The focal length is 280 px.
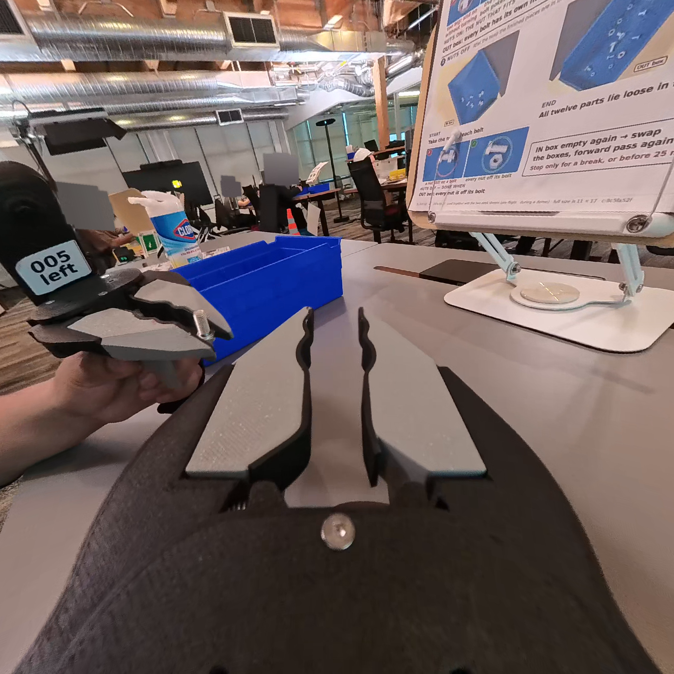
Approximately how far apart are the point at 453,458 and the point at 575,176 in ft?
0.958

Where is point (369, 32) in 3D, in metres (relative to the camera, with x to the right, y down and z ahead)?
(0.528, -4.904, 4.548)

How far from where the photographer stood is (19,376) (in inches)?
93.19

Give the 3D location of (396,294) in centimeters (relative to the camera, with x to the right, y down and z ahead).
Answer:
(10.2, -7.3, 48.6)

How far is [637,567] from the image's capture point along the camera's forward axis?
14.0cm

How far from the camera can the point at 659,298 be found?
12.77 inches

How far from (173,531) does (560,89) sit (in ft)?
1.239

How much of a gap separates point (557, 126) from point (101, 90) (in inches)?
252.70

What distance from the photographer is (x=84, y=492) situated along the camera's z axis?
0.795 ft

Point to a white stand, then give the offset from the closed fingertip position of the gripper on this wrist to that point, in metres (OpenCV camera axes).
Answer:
(547, 310), offset (0.260, -0.019, 0.197)

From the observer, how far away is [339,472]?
0.215m

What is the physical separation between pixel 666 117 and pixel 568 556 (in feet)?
0.977

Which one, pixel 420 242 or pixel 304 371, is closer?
pixel 304 371

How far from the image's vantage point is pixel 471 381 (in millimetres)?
273

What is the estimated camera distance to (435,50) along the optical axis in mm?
332

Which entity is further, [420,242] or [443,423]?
[420,242]

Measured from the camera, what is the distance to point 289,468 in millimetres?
71

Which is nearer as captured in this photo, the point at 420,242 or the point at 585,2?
the point at 585,2

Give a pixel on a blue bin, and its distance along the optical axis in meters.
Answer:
(270,281), 0.403 meters
